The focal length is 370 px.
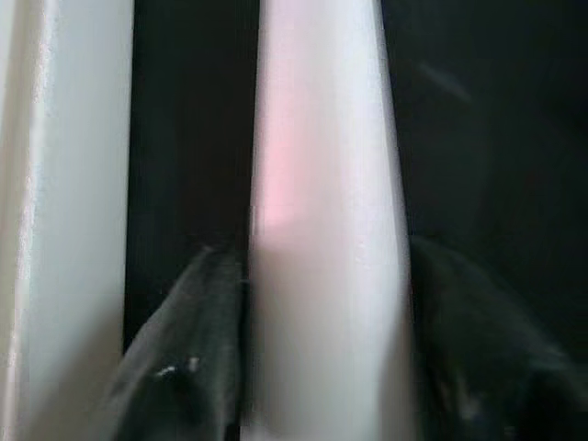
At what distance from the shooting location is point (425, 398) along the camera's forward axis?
7.0 centimetres

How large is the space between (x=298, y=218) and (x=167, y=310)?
0.032 m

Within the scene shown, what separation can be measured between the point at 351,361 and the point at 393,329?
0.034 feet

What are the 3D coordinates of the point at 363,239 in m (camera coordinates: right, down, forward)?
(0.014, 0.005, 0.076)

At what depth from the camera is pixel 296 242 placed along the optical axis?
77 mm

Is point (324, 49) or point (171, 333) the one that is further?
point (324, 49)

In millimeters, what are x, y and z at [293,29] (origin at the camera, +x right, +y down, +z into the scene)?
(0, -48, 95)

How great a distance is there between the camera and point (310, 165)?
0.084 m

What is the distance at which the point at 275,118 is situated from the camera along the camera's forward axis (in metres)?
0.090

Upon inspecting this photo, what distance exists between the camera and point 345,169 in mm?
83

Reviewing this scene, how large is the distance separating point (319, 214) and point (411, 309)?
27 millimetres

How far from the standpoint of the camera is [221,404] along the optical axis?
0.208 feet

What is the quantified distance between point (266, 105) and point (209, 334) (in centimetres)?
5.7

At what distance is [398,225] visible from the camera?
0.083 m

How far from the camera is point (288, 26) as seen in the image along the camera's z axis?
0.096m

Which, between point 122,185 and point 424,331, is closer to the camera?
point 424,331

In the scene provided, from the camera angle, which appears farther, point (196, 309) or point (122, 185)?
point (122, 185)

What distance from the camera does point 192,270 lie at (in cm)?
7.7

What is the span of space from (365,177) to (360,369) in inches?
1.56

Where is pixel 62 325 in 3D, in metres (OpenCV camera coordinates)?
(-0.049, 0.023, 0.079)
